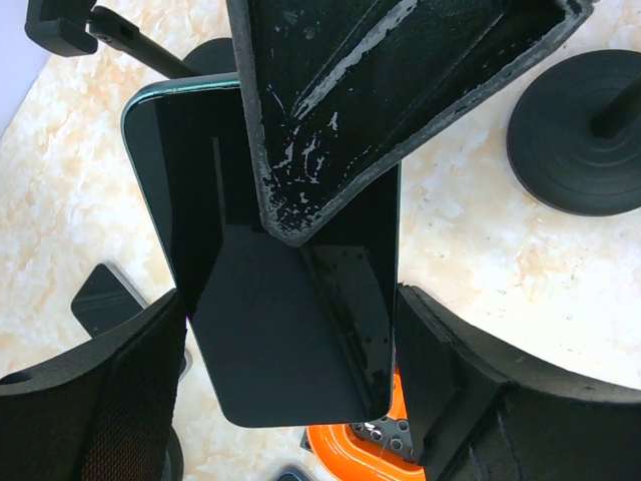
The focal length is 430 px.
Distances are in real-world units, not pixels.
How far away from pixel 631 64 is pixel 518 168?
9.5 cm

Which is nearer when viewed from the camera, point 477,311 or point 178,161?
point 178,161

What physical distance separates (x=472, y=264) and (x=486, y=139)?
0.095 metres

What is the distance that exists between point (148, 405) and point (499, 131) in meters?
0.314

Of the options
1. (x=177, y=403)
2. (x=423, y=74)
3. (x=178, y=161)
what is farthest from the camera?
(x=177, y=403)

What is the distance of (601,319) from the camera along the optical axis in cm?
30.7

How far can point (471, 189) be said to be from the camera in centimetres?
33.6

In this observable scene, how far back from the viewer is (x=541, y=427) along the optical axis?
0.067 metres

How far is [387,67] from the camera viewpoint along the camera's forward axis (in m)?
0.085

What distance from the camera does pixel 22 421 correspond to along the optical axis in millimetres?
51

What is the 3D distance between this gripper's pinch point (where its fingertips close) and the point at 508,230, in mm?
232

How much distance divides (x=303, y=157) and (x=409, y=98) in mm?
26

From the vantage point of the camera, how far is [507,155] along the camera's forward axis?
1.076 ft

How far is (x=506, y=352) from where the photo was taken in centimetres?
9.2

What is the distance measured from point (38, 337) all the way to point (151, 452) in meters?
0.465

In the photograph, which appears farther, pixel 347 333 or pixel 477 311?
pixel 477 311

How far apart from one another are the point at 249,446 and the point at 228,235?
0.320m

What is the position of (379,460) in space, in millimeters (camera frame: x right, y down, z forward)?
(43, 164, 323)

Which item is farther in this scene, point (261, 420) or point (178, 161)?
point (261, 420)

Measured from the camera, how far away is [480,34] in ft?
0.261

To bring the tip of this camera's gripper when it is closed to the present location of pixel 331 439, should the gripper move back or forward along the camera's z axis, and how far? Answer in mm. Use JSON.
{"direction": "forward", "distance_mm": 185}

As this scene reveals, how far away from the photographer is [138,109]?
106mm

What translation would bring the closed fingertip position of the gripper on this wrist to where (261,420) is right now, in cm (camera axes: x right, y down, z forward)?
(-1.6, 5.5, 2.8)

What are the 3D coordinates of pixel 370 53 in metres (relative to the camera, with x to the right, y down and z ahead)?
(0.009, -0.036, 0.084)

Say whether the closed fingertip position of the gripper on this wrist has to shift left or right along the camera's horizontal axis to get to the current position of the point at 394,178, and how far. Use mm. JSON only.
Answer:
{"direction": "right", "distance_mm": 28}

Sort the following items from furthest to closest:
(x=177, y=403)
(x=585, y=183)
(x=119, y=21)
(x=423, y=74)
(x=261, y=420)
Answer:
(x=177, y=403)
(x=585, y=183)
(x=119, y=21)
(x=261, y=420)
(x=423, y=74)

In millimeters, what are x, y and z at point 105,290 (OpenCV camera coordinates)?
(-220, 51, 429)
